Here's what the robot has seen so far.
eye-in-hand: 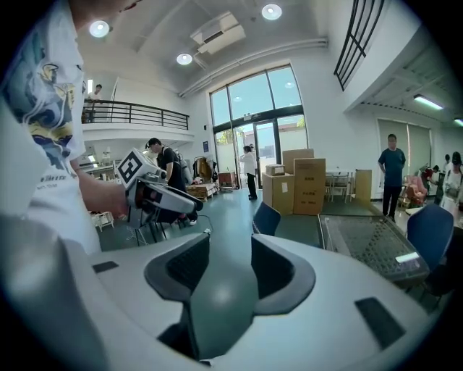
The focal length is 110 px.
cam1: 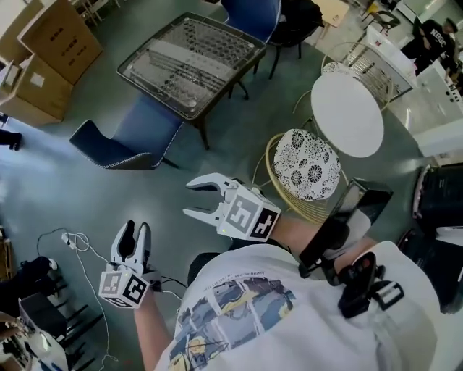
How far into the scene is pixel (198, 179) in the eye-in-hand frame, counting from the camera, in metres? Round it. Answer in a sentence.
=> The range from the camera to pixel (198, 179) in the eye-in-hand frame is 4.2 meters.
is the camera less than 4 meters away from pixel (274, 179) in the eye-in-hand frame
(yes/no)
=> yes
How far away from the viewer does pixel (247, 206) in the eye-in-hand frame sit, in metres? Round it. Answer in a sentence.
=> Pixel (247, 206) in the eye-in-hand frame is at a depth of 2.8 meters.
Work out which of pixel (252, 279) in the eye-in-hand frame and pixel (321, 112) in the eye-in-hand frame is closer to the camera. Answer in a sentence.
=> Out of pixel (252, 279) in the eye-in-hand frame and pixel (321, 112) in the eye-in-hand frame, closest to the camera is pixel (252, 279) in the eye-in-hand frame.
